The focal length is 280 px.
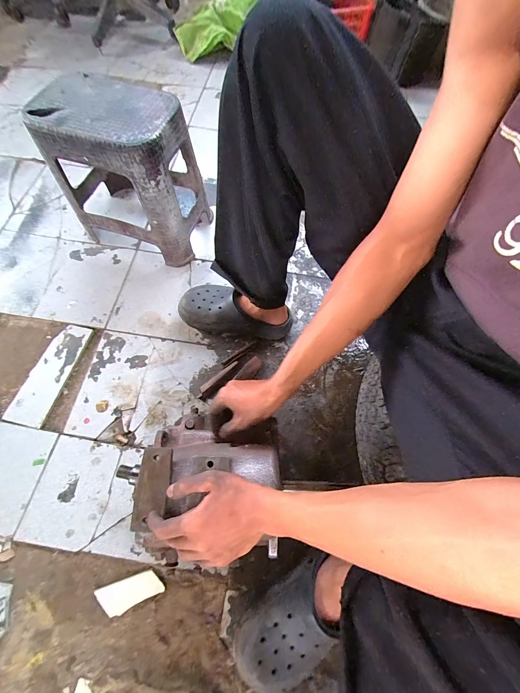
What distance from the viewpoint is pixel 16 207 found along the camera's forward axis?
2.719 feet

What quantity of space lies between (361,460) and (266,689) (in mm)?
361

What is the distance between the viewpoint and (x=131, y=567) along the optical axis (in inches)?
20.18

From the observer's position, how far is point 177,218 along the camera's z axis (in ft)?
2.168

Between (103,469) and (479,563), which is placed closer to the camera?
(479,563)

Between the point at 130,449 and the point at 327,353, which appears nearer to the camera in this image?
the point at 327,353

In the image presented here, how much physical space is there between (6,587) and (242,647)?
0.431 m

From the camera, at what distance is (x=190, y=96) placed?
103.6cm

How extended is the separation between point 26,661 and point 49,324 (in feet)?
2.093

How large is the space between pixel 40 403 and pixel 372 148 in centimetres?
79.1

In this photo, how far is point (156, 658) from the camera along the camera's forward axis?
1.551 ft

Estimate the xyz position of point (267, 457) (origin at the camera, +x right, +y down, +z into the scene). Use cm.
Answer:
(1.1, 16.1, 40.4)

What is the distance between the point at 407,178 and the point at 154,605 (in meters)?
0.749

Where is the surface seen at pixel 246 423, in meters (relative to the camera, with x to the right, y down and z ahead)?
(-0.020, 0.112, 0.404)

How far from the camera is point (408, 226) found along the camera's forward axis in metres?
0.291

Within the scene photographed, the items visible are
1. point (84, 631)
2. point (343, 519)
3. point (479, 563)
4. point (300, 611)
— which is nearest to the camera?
point (479, 563)

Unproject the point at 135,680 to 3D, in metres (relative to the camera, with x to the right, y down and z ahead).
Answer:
(-0.206, 0.551, 0.460)

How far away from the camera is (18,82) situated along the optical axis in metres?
1.062

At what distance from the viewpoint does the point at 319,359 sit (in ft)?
1.259

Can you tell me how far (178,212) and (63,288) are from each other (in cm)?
36.7

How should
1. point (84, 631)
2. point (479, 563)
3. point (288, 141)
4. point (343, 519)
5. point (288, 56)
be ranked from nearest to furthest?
1. point (479, 563)
2. point (343, 519)
3. point (288, 56)
4. point (288, 141)
5. point (84, 631)

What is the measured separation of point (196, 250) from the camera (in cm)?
79.3

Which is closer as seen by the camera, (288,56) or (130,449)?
(288,56)
